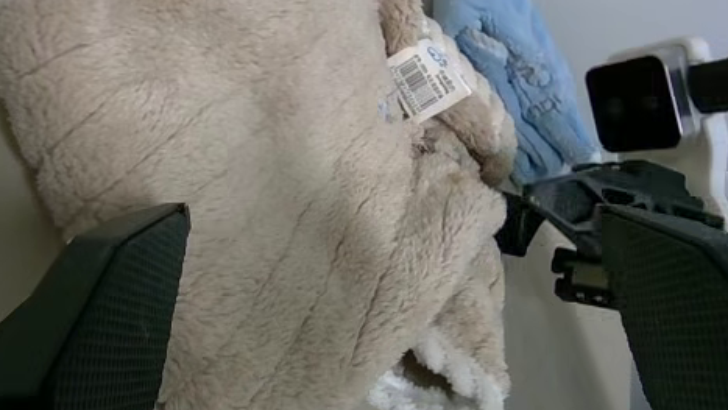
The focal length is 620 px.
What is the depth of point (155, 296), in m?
0.086
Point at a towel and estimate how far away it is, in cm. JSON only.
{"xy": [485, 8], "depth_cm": 35.5}
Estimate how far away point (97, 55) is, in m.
0.106
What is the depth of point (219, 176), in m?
0.117
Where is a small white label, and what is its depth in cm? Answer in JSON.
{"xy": [429, 81], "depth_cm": 19.2}
